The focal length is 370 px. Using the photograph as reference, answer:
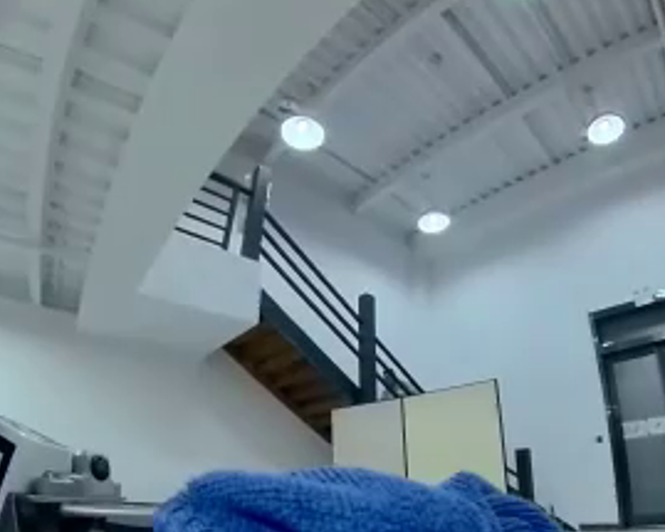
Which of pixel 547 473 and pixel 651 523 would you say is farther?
pixel 547 473

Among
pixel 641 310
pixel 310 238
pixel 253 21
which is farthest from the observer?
pixel 310 238

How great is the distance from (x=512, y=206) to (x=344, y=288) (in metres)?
3.308

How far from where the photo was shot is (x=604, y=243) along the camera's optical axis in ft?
15.581

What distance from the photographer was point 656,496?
3.003 m

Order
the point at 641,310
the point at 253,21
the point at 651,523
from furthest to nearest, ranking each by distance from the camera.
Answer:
1. the point at 641,310
2. the point at 651,523
3. the point at 253,21

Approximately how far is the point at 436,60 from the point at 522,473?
5257 mm

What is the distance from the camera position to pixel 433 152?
5.755m

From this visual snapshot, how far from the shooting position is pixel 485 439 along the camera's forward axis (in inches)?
89.23

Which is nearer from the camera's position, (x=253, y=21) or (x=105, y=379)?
(x=253, y=21)

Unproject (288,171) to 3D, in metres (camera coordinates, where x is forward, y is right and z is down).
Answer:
(6.214, -0.724, -1.509)

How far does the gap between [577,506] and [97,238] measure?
19.463ft

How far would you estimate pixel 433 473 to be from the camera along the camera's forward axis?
2477 millimetres

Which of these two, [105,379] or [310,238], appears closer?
[105,379]

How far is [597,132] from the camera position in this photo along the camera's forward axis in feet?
13.633

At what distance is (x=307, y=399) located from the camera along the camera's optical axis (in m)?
4.398

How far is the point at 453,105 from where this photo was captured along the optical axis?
5.182 m

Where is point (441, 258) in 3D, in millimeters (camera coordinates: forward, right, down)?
(7122, 2087, -188)

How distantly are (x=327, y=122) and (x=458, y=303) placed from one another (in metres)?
3.718

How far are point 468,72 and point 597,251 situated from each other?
3167 mm

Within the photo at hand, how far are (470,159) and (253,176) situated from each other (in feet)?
12.094

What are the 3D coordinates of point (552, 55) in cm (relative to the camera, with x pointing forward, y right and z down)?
(424.1, 268.6, -290.9)

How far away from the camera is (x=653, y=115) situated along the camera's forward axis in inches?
176.23
